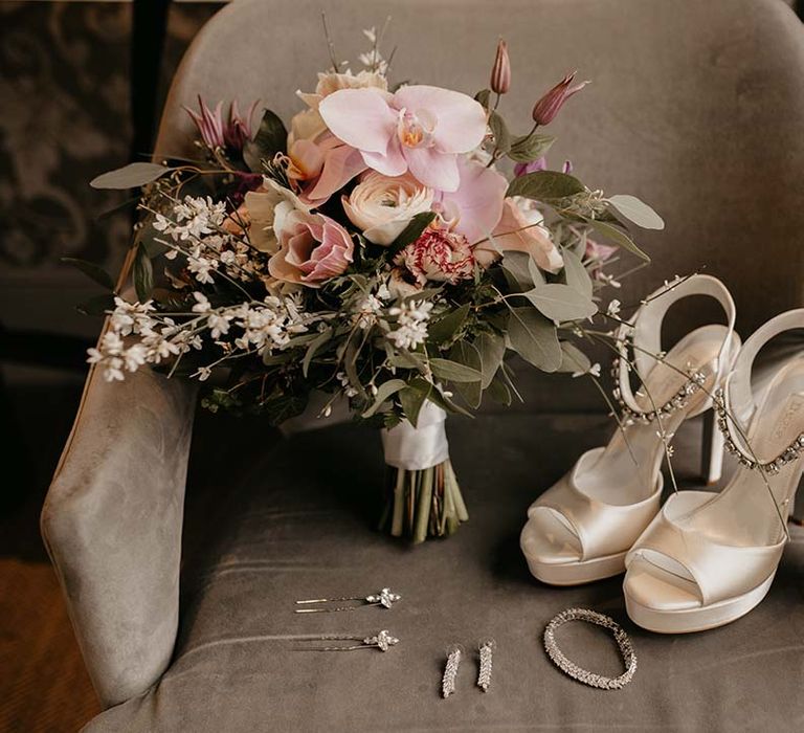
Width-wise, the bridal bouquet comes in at 346 mm.
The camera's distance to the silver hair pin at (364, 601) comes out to 904 mm.
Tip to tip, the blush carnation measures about 47 mm.
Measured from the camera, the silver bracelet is 839 mm away.
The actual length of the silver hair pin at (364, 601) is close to 70 mm.
